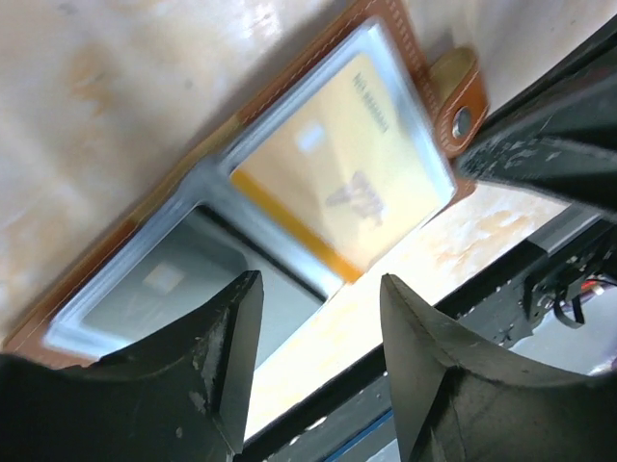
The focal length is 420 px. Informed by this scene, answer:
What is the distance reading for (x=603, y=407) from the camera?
1.40 inches

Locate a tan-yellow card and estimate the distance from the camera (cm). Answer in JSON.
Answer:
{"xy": [340, 184], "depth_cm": 14.9}

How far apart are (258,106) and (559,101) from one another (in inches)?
3.63

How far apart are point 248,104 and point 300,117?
16 millimetres

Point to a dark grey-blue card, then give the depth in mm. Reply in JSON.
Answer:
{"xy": [158, 294], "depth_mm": 138}

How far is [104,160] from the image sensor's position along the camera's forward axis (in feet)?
0.37

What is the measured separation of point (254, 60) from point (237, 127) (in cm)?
2.0

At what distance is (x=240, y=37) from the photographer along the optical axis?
112 mm

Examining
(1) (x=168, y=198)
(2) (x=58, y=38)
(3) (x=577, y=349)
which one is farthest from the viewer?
(3) (x=577, y=349)

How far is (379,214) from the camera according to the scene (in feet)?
0.54

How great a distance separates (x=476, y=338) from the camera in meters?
0.09

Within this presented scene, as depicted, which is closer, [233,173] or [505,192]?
[233,173]

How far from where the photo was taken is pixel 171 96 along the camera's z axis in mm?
112

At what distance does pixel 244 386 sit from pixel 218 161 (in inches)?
2.58

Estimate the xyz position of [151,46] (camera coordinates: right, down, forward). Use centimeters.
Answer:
(-3.9, -4.5, 10.3)

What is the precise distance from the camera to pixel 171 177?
0.411 feet

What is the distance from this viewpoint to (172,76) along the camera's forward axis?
10.9 centimetres

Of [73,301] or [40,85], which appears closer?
[40,85]

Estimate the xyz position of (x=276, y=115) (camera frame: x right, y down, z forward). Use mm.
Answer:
(-10, -35, 126)
